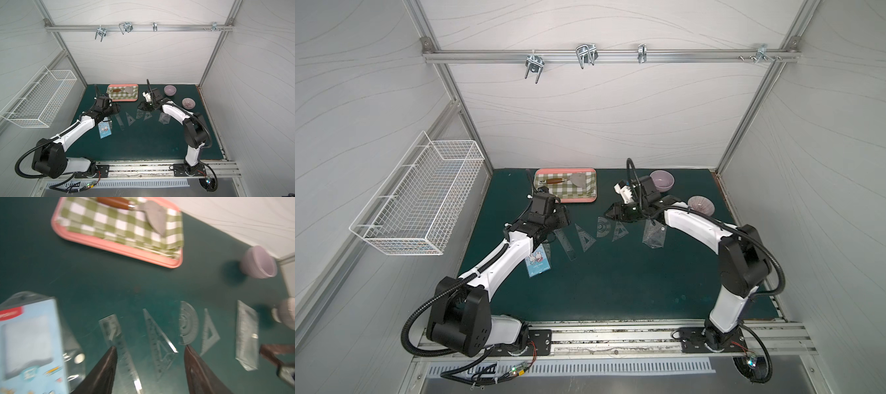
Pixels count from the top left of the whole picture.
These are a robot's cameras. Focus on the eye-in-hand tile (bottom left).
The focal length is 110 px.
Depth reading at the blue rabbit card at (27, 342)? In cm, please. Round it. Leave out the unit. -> 18
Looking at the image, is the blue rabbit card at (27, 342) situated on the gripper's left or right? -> left
